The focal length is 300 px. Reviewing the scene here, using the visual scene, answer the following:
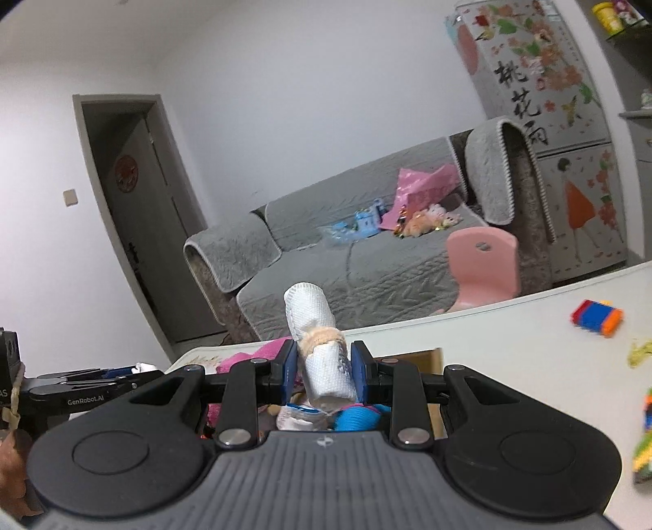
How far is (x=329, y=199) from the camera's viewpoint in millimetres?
1635

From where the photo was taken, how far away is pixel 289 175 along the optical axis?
70.22 inches

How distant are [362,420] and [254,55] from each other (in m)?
2.093

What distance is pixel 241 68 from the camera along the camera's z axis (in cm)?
160.3

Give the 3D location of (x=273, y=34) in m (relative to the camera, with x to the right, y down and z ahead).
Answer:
(-0.321, -1.558, 1.445)

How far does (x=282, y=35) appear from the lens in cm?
143.6

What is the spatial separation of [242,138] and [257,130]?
12.2 centimetres

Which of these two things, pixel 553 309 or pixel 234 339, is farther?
pixel 234 339

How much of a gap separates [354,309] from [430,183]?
605 millimetres

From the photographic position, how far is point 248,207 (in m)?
1.965

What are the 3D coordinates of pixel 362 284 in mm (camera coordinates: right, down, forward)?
(142, 19, 1130)

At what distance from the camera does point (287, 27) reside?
1.403 metres

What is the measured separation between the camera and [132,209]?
6.894 ft

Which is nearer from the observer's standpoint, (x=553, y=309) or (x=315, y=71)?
(x=553, y=309)

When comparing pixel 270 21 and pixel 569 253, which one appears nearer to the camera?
pixel 569 253

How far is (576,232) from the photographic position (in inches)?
36.14

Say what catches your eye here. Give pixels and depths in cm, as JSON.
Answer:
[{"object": "door", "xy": [147, 212], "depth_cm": 208.7}]

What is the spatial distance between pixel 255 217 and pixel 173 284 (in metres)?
1.031
